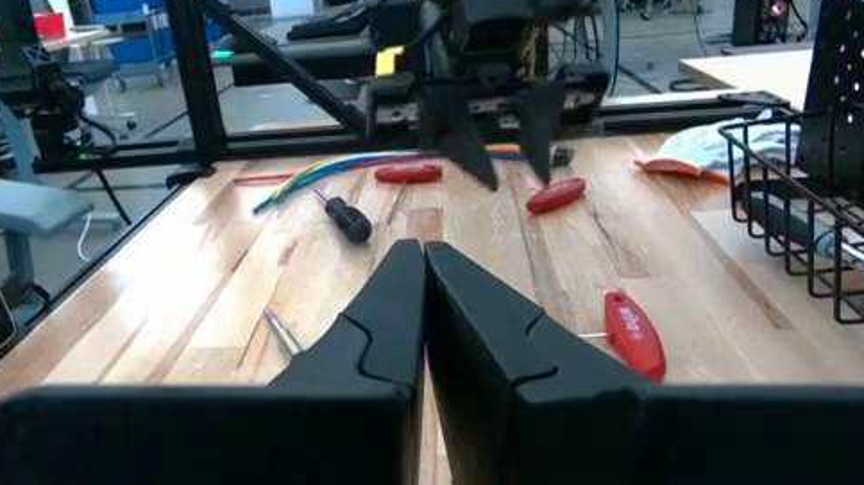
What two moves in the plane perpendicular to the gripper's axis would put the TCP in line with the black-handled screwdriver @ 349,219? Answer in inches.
Move 1.0 inches to the left and 6.9 inches down.

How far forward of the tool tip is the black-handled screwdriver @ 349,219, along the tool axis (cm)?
Approx. 39.6 centimeters.

